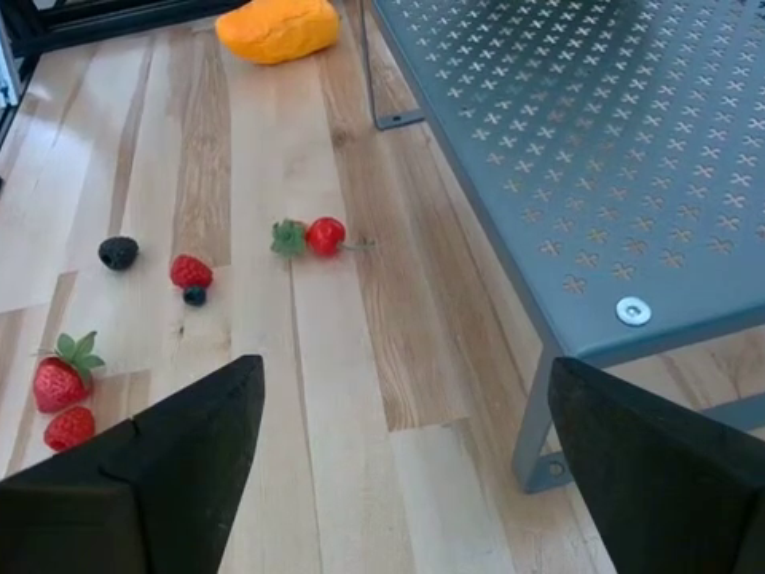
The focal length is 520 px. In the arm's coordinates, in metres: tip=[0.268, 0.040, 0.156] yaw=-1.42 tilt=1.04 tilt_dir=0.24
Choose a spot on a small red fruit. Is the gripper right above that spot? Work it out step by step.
Small red fruit: pixel (62, 380)
Where the gripper would land: (436, 553)
Gap right in the picture ≈ -0.206 m
Gap up in the picture ≈ 0.090 m
Picture right, in the arm's axes = (cos(yaw), sin(yaw)) = (cos(-1.42), sin(-1.42)) = (0.150, -0.989)
Picture up, in the arm's axes = (-sin(yaw), cos(yaw)) = (0.989, 0.150)
Move = gap right × picture right + gap up × picture up = -0.206 × (0.150, -0.989) + 0.090 × (0.989, 0.150) = (0.058, 0.217) m
Goal = tip + move = (0.268, 0.040) + (0.058, 0.217) = (0.326, 0.257) m
Length of the move = √(0.058² + 0.217²) = 0.225 m
Lined up (within 0.02 m)? 0.225 ≥ 0.02, so no
